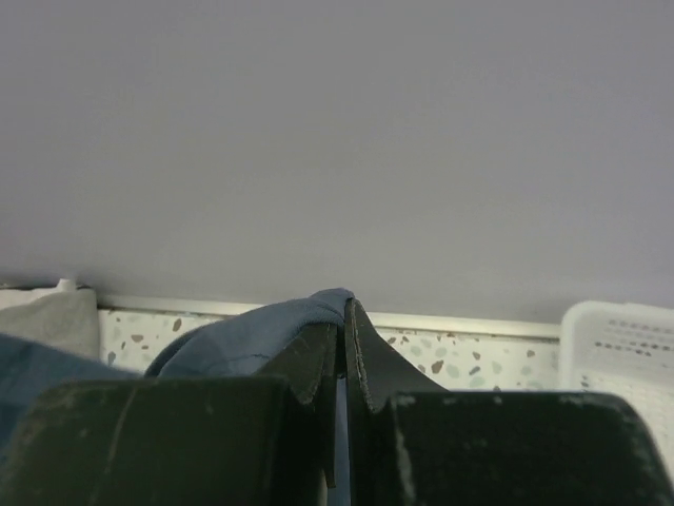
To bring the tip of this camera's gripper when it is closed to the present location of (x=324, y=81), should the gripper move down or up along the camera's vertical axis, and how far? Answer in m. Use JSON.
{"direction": "up", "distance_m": 0.144}

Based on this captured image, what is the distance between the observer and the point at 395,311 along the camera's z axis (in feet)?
1.903

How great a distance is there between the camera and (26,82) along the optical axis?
32.5 cm

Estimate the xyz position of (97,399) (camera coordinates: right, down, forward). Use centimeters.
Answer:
(-2.0, 1.1, 3.3)

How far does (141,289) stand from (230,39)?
18.44 inches

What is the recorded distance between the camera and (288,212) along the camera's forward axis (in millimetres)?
424

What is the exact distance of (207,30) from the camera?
0.886ft

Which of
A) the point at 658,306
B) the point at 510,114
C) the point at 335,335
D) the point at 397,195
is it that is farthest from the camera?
the point at 658,306

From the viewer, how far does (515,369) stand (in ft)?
1.718

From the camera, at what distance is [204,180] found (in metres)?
0.399

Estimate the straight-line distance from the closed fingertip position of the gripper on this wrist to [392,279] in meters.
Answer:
0.366

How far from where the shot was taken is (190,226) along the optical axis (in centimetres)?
46.9

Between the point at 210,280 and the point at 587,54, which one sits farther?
the point at 210,280

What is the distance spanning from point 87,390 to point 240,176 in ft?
1.225

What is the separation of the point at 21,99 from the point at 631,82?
461 mm

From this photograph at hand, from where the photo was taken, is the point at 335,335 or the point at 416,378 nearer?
the point at 416,378

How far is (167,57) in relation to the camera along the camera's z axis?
29.1 cm

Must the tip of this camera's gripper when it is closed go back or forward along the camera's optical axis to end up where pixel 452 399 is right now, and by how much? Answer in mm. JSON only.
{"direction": "back", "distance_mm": 117}

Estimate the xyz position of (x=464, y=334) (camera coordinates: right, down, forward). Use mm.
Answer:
(161, 101, 559)

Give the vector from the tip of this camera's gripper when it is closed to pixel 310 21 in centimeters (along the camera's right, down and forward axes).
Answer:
(-2.1, -16.6, 10.7)

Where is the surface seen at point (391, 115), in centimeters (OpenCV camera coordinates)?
(3.4, -10.7, 30.9)

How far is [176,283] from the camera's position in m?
0.596

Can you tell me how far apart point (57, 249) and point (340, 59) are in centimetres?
49.5

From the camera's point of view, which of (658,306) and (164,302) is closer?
(658,306)

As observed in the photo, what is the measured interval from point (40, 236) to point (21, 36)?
32.2cm

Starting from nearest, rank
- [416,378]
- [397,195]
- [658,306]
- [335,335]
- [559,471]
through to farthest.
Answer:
[559,471] → [416,378] → [335,335] → [397,195] → [658,306]

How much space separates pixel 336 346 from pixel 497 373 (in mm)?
483
